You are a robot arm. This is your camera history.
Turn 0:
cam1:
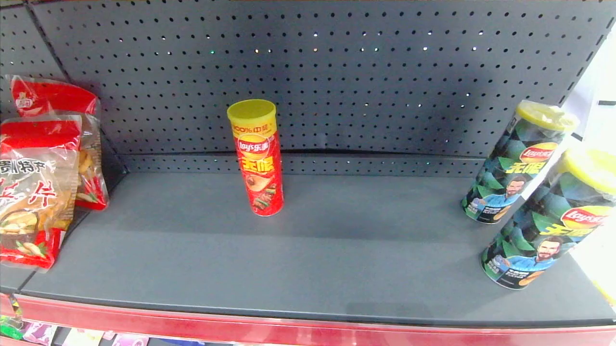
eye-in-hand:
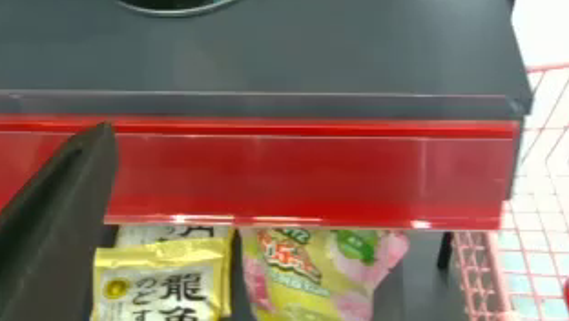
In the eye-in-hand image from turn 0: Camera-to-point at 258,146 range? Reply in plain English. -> It's roughly 18 centimeters from the lens.
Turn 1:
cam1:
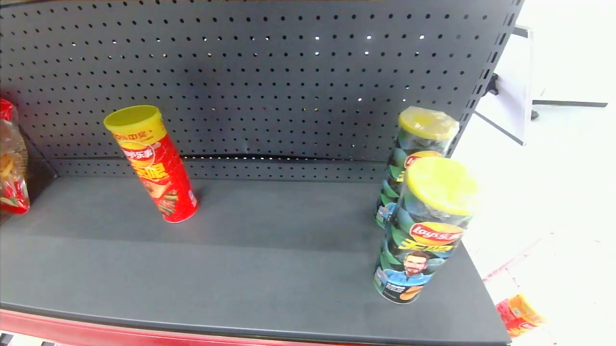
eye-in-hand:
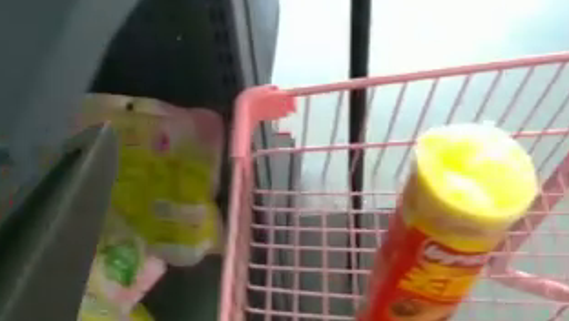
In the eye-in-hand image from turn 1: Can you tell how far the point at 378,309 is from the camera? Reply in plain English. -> Estimated at 41 centimeters.
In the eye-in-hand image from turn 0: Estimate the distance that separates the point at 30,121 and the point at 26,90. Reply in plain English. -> Around 1 centimeter, point to point.
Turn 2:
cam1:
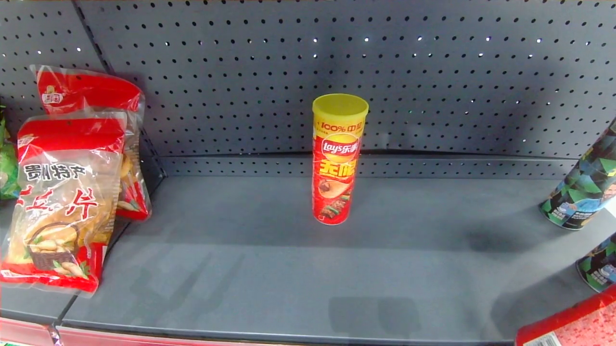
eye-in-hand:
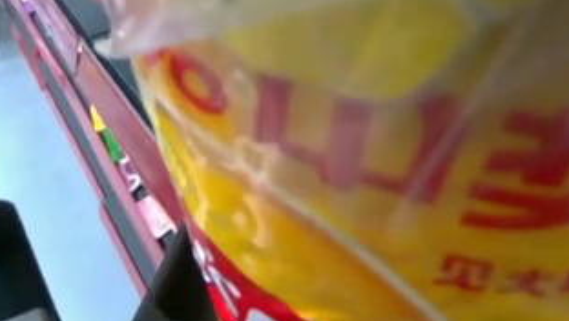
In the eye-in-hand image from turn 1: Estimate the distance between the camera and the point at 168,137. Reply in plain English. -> About 52 centimeters.
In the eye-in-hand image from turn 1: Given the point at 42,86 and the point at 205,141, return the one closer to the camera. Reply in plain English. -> The point at 42,86 sits closer.
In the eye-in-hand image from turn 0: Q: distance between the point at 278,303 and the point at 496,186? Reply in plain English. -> Around 35 centimeters.
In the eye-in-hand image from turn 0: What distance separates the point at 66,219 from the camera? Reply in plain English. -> Around 10 centimeters.
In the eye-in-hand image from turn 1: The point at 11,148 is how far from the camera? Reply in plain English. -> I'd say 18 centimeters.
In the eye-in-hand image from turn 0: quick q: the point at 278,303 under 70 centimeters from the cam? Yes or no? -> Yes.
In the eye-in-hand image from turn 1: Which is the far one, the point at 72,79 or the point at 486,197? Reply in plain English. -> That's the point at 486,197.
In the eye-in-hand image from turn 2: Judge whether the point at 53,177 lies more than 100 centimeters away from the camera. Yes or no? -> Yes.
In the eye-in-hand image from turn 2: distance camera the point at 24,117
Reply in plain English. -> Maybe 234 centimeters.
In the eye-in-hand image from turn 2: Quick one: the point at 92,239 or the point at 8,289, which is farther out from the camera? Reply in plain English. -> It's the point at 92,239.
